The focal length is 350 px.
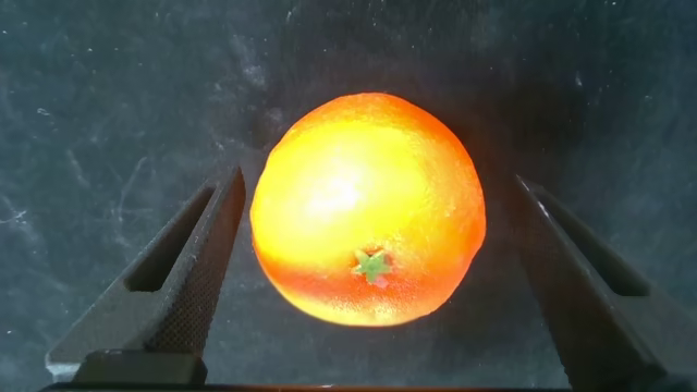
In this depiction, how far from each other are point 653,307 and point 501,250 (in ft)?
0.289

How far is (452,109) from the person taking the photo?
0.130m

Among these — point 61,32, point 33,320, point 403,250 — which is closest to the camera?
point 403,250

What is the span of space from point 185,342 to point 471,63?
0.394 feet

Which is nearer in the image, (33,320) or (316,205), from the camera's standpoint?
(316,205)

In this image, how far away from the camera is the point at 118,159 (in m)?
0.134

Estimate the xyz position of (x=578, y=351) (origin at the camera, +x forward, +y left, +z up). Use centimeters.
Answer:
(8.5, -5.6, -3.7)

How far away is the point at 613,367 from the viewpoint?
0.073 metres

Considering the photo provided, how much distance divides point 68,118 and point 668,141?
225 mm

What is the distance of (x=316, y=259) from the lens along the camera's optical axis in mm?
92

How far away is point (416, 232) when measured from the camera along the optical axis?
88 millimetres

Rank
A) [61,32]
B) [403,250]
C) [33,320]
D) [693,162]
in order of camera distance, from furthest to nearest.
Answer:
[33,320], [693,162], [61,32], [403,250]

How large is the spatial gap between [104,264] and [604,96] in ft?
0.708

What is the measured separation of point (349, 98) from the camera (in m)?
0.108

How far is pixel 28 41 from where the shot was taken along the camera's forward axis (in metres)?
0.113

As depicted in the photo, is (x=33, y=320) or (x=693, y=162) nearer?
(x=693, y=162)

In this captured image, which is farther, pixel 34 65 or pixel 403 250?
pixel 34 65

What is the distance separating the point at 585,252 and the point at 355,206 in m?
0.062

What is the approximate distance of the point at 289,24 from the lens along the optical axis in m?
0.113

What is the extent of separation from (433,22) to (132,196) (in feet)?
0.428

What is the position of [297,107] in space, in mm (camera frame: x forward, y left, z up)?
(127, 17, 33)

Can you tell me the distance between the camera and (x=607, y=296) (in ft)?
0.254

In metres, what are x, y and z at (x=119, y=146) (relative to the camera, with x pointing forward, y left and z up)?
(0.131, 0.085, 0.020)
